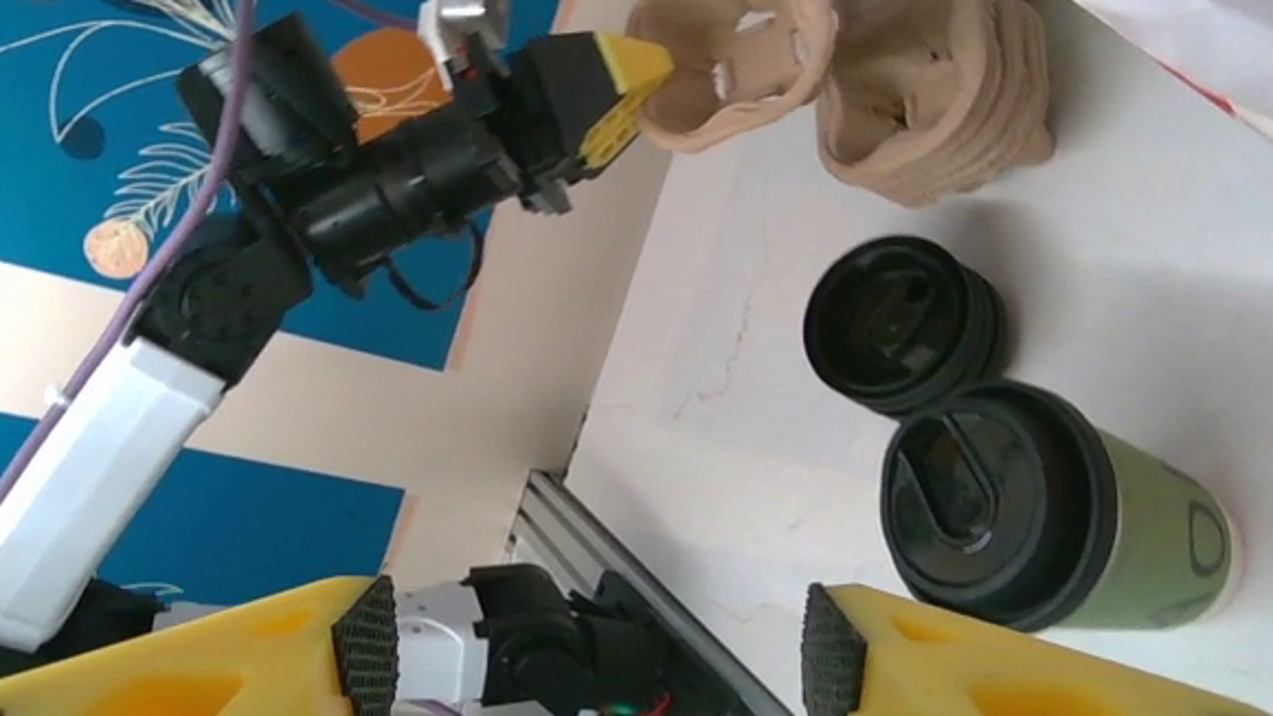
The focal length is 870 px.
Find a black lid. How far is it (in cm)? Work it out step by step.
Position in the image: (999, 477)
Edges: (886, 465), (1114, 537)
Size in pixels = √((1114 - 886)² + (537 - 465)²) = 239 px
True size ≈ 7.9 cm
Distance from the camera = focal length · true size / size in pixels = 870 · 7.9 / 239 = 28.8 cm
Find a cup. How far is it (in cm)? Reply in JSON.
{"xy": [1028, 521], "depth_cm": 27.3}
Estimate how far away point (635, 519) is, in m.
0.709
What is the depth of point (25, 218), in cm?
69.7
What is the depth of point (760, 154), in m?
0.691
